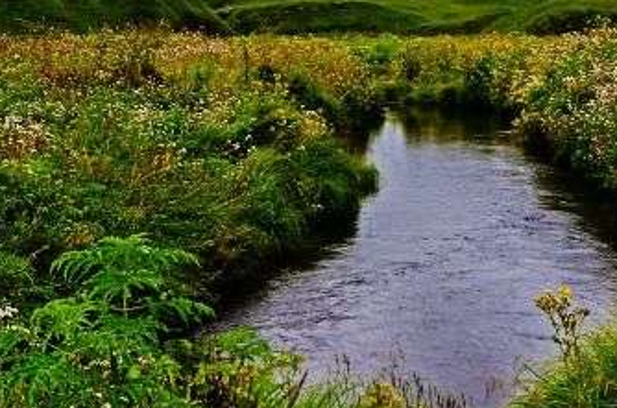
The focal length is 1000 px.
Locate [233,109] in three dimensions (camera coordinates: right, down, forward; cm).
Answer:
(-135, -173, 1872)

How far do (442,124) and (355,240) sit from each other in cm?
1535

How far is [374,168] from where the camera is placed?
21366 mm

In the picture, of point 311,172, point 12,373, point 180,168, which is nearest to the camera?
point 12,373

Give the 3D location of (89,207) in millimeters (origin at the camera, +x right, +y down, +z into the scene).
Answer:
(-2537, 47, 12096)

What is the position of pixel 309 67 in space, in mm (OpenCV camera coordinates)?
(51, -3801, 28031)

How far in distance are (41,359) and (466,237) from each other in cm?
1248

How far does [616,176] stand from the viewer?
717 inches

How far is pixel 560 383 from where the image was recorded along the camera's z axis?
322 inches

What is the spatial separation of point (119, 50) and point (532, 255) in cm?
1185

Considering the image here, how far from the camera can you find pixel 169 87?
66.8ft

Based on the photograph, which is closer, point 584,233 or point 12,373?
point 12,373

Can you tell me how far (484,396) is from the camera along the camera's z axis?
9.86m

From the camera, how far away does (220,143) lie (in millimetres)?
17066

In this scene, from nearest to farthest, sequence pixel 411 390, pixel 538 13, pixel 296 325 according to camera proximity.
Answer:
pixel 411 390
pixel 296 325
pixel 538 13

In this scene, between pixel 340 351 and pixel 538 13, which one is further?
pixel 538 13

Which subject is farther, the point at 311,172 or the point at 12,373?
the point at 311,172

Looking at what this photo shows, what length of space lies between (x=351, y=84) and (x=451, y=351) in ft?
64.6

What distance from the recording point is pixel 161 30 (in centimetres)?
2584

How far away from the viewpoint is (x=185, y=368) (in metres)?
6.72

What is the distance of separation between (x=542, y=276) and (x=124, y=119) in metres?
7.26

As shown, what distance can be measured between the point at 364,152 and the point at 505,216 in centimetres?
804

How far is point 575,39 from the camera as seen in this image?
34153 millimetres
